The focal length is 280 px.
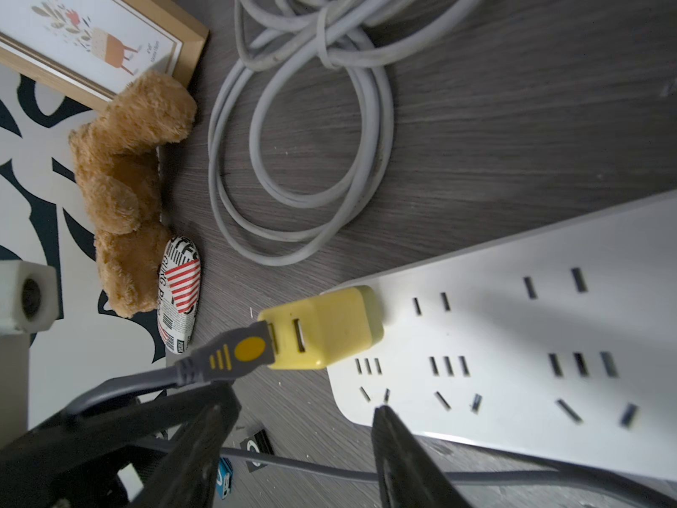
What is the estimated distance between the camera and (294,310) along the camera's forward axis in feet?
0.392

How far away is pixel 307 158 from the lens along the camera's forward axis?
0.195 metres

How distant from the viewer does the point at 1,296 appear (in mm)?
101

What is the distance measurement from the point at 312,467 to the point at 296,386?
58 millimetres

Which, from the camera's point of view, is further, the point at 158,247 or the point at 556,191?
the point at 158,247

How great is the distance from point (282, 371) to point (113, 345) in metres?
0.388

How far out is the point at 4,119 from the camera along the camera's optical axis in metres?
0.298

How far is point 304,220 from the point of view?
0.668 feet

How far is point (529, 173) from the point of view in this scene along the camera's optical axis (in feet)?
0.417

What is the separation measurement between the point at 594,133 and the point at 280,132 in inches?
6.75

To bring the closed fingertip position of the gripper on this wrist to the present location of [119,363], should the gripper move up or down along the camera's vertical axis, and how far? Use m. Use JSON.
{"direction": "down", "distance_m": 0.127}

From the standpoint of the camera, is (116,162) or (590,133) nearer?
(590,133)

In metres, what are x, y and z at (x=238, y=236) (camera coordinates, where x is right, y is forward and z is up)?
(-0.096, 0.259, 0.015)

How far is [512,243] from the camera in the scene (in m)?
0.108

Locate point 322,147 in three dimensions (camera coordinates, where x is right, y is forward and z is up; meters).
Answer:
(-0.012, 0.187, 0.064)

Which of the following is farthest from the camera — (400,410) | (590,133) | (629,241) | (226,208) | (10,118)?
(10,118)

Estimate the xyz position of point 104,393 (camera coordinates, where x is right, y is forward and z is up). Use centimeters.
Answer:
(-9.3, 10.1, -5.2)

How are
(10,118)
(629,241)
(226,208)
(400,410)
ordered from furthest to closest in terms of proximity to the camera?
(10,118) → (226,208) → (400,410) → (629,241)

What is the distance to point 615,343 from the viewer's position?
0.314ft

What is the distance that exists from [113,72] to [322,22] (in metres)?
0.273

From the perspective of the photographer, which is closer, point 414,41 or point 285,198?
point 414,41

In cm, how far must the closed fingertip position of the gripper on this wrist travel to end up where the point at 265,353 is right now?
3.3

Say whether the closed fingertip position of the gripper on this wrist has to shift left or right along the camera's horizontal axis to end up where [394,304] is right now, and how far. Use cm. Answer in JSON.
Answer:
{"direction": "right", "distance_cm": 3.7}

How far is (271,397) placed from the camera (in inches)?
10.08

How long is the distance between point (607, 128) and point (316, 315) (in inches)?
4.77

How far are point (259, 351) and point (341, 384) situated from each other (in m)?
0.066

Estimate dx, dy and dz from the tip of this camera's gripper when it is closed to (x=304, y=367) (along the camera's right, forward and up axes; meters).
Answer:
(-0.003, 0.020, 0.008)
